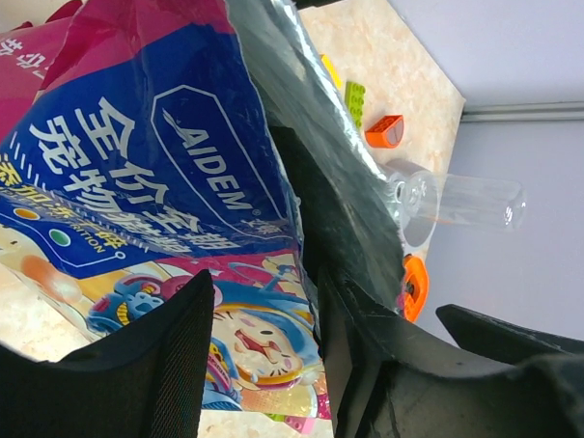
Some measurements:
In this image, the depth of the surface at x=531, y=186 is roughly 0.842 meters.
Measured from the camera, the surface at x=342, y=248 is 0.130 meters away.
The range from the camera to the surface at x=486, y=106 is 0.911 meters.
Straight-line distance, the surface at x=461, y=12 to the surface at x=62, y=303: 0.663 meters.
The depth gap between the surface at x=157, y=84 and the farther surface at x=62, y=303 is 0.133 meters.
